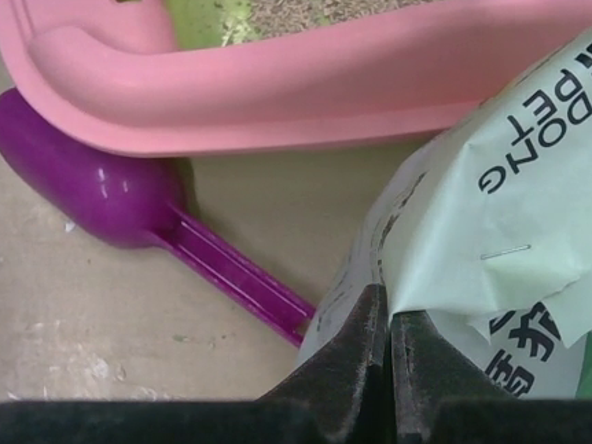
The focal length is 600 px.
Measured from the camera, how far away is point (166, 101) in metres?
0.273

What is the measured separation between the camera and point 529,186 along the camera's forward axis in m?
0.132

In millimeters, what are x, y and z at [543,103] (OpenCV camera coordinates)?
(56, -27, 128)

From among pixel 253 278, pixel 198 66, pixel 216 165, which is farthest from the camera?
pixel 216 165

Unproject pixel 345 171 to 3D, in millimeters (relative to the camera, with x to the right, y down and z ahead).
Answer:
(32, -31, 369)

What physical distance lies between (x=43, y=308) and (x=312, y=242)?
153mm

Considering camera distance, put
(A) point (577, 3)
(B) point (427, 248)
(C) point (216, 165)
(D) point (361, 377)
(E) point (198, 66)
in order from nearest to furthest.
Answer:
(D) point (361, 377)
(B) point (427, 248)
(A) point (577, 3)
(E) point (198, 66)
(C) point (216, 165)

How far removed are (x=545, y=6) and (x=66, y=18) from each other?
207mm

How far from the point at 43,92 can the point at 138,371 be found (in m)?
0.157

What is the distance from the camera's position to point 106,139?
0.938 feet

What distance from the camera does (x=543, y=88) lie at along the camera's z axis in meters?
0.128

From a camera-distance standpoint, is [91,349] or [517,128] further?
[91,349]

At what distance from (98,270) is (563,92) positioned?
293 mm

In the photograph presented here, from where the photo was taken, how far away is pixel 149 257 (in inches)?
14.19

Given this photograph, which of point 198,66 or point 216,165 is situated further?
point 216,165

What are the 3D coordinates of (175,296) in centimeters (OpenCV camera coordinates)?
(-6.7, 4.3, 35.8)

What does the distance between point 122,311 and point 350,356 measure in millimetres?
283

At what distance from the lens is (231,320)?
1.167 feet

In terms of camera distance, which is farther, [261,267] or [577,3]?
[261,267]

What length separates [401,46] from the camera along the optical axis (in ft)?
0.793

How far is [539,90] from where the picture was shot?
0.421 feet

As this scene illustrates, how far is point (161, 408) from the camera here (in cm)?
3.6

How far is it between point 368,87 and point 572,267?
152 millimetres
